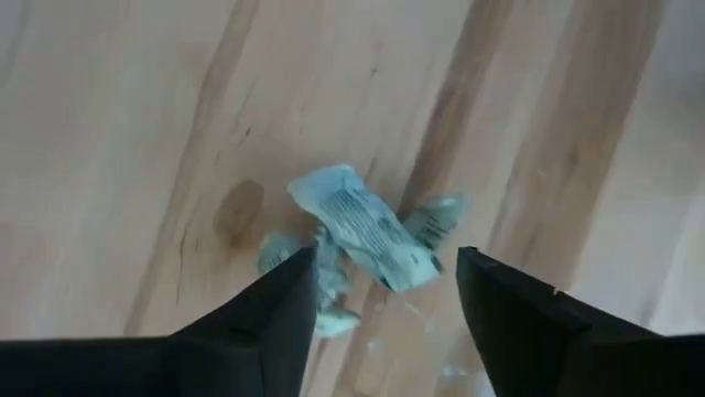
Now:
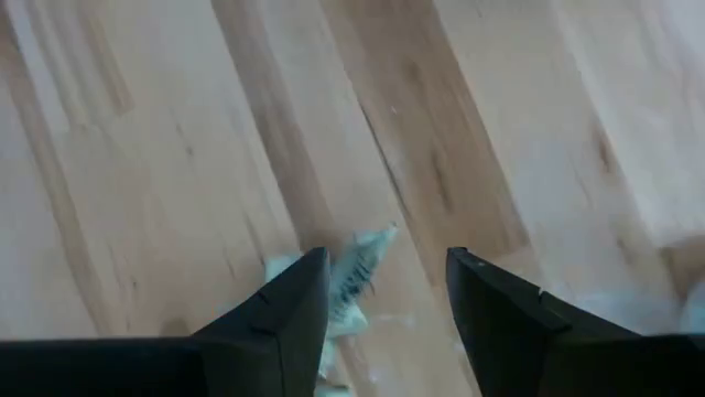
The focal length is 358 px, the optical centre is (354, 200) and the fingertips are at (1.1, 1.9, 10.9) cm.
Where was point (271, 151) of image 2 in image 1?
[437, 117]
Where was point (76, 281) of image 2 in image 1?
[201, 92]
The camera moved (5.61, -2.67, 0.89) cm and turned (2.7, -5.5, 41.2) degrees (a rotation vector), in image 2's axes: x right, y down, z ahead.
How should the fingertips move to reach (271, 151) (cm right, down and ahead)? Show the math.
Same point in image 1: (437, 117)
Lens distortion: small
With the camera's turn undone = (437, 117) rotated by (-2.7, 5.5, -41.2) degrees = (399, 86)
Parallax in x = 399 - 271 = 128 px
Pixels from centre = 399 - 354 = 45 px
Depth = (focal length * move right - pixels from centre * move ahead) / parallax = (358 * 5.61 - 45 * 0.89) / 128 = (2008.38 - 40.05) / 128 = 1968.33 / 128 = 15.4 cm
Right of the camera = (x - centre x) * depth / focal length = (271 - 354) * 15.4 / 358 = -3.6 cm
Down from the camera = (y - centre y) * depth / focal length = (151 - 200) * 15.4 / 358 = -2.1 cm
From the fingertips = (right, down, depth) - fingertips = (-3.6, -2.1, 15.4) - (1.1, 1.9, 10.9) = (-4.7, -4.0, 4.5) cm
Would closing now pinch that exact spot? no
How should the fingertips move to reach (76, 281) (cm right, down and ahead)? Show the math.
Same point in image 1: (201, 92)
Lens distortion: small
With the camera's turn undone = (201, 92) rotated by (-2.7, 5.5, -41.2) degrees = (213, 222)
Parallax in x = 213 - 76 = 137 px
Pixels from centre = 213 - 354 = -141 px
Depth = (focal length * move right - pixels from centre * move ahead) / parallax = (358 * 5.61 - (-141) * 0.89) / 137 = (2008.38 - (-125.49)) / 137 = 2133.87 / 137 = 15.6 cm
Right of the camera ≈ -12.3 cm
Down from the camera ≈ 3.6 cm
From the fingertips = (right, down, depth) - fingertips = (-12.3, 3.6, 15.6) - (1.1, 1.9, 10.9) = (-13.4, 1.7, 4.7) cm
Would closing now pinch that exact spot? no
